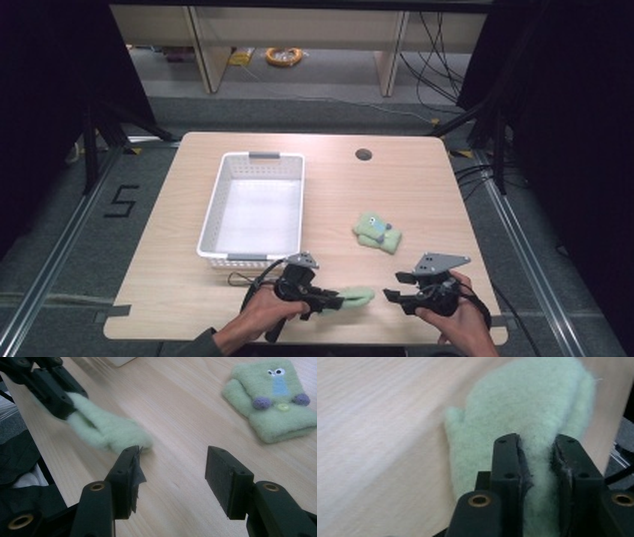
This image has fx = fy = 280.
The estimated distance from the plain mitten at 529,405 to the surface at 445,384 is 0.07 m.
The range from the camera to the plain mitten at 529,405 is 0.11 m.
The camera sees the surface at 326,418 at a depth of 0.13 m.
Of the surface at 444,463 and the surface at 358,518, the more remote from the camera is the surface at 444,463.
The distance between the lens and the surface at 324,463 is 0.12 m.
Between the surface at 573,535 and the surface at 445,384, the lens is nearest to the surface at 573,535.
